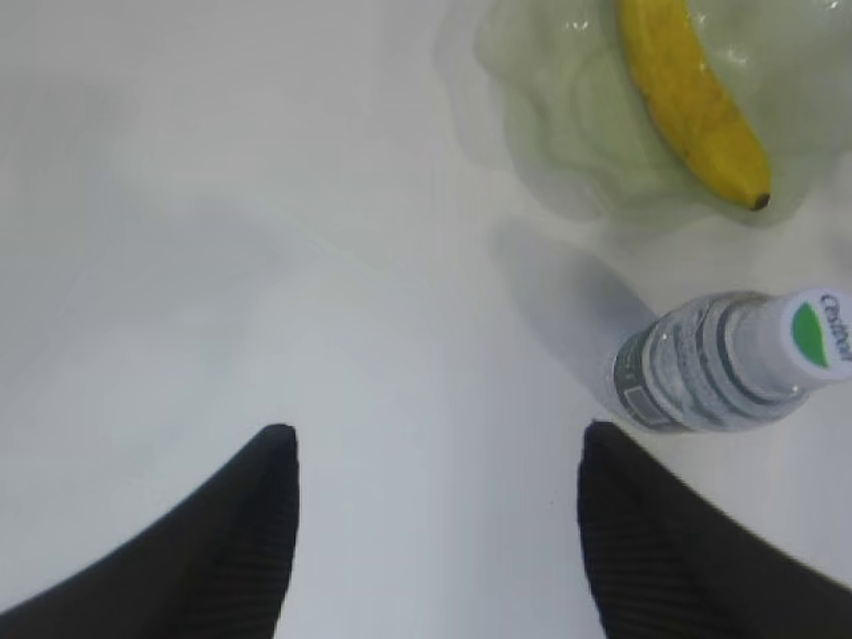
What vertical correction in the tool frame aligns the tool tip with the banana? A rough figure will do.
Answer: up by 35 millimetres
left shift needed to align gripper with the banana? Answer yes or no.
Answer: no
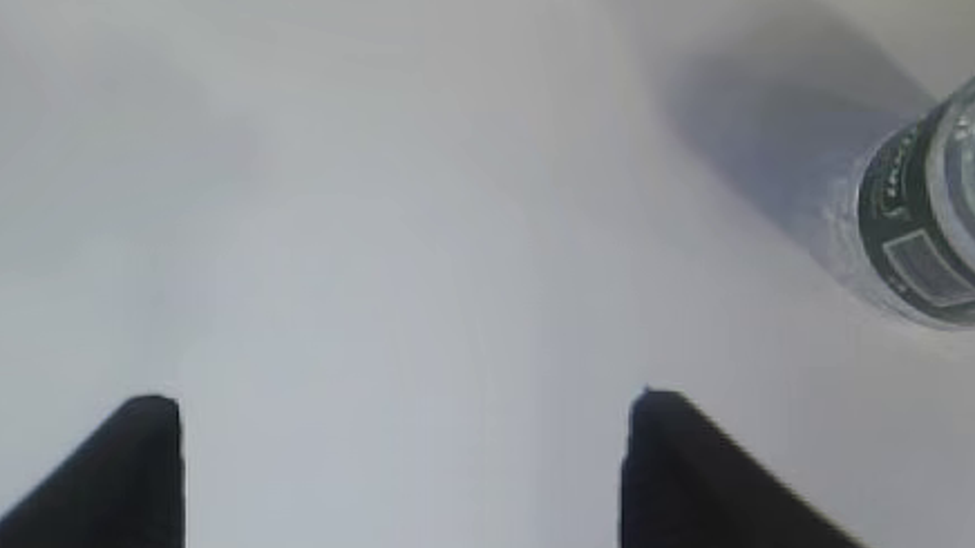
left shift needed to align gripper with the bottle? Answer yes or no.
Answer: no
